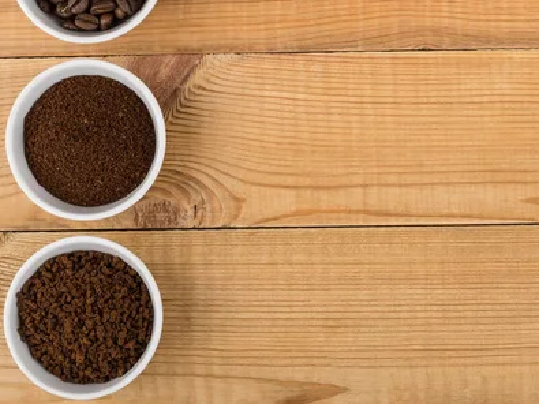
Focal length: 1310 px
What's the minimum gripper opening that fits around the bowl with ground coffee at [83, 317] (cm)?
Answer:
Roughly 7.2 cm
Guess how far the white ceramic bowl at [22, 347] is from the lens. Give it in cm.
Answer:
Roughly 58.0 cm
How wide is the white ceramic bowl at [22, 347] where the fingers would close on it (cm)?
Answer:
Roughly 7.1 cm
Estimate the true distance between the bowl with ground coffee at [83, 317] and the white ceramic bowl at [22, 347]. Give it in cm.
Answer:
Roughly 3.0 cm
